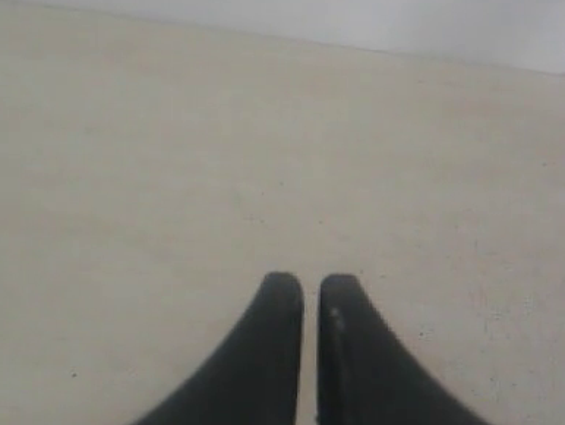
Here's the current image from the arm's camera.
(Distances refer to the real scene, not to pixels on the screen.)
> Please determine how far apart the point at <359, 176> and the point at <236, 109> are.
119 millimetres
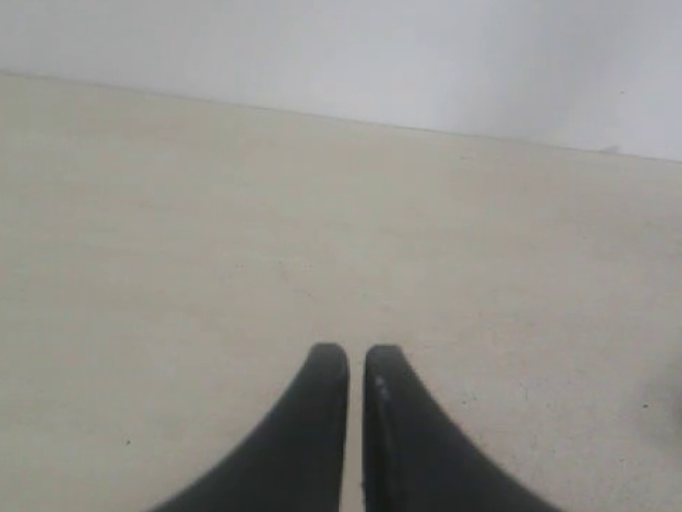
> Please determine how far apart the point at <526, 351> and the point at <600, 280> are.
114 millimetres
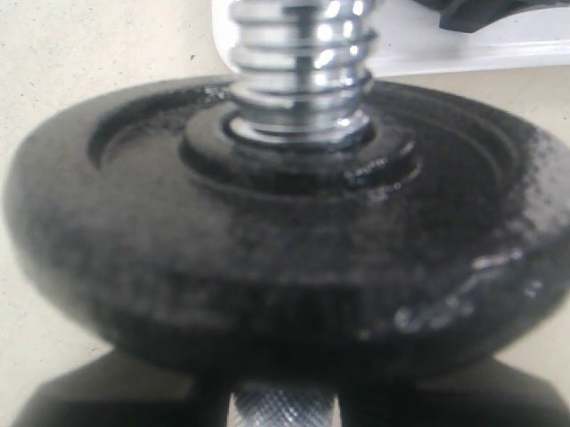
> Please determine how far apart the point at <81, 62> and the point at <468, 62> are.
241 millimetres
